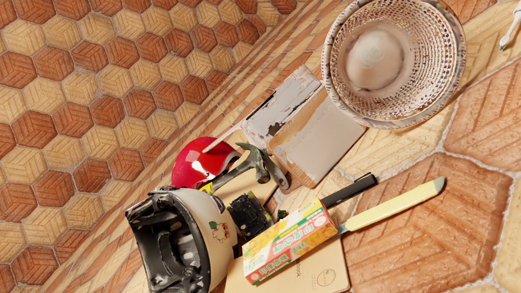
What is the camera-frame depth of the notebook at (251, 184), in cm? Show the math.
Edge pixels: (214, 194), (287, 171)
Physical size parallel to the image plane ≈ 18.0 cm
Apparent size = sqrt((287 - 214)^2 + (194 - 171)^2) = 77 px
Focal length ≈ 370 px
Depth = focal length * physical size / apparent size = 370 * 18.0 / 77 = 86.5 cm
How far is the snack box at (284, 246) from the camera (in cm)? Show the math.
Edge pixels: (243, 268), (328, 213)
Physical size parallel to the image plane ≈ 15.9 cm
Apparent size = sqrt((328 - 243)^2 + (268 - 213)^2) = 101 px
Depth = focal length * physical size / apparent size = 370 * 15.9 / 101 = 58.2 cm
